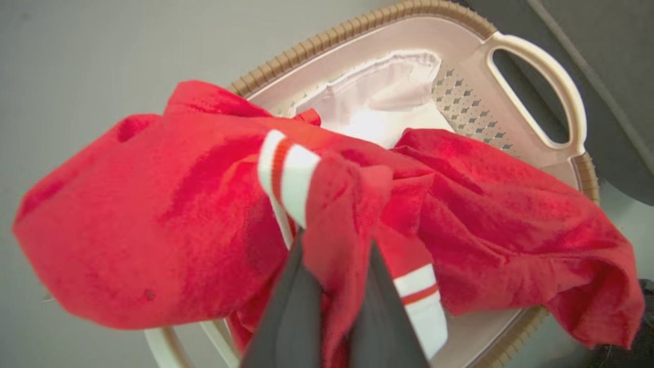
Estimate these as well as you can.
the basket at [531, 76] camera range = 30.5 centimetres
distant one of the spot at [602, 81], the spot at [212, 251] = The spot at [602, 81]
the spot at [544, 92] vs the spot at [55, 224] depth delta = 21.9 centimetres
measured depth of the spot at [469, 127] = 24.4 centimetres
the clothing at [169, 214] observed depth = 9.7 centimetres
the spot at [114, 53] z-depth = 25.9 centimetres
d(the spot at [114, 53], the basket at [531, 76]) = 49.3 centimetres
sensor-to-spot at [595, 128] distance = 26.8 centimetres
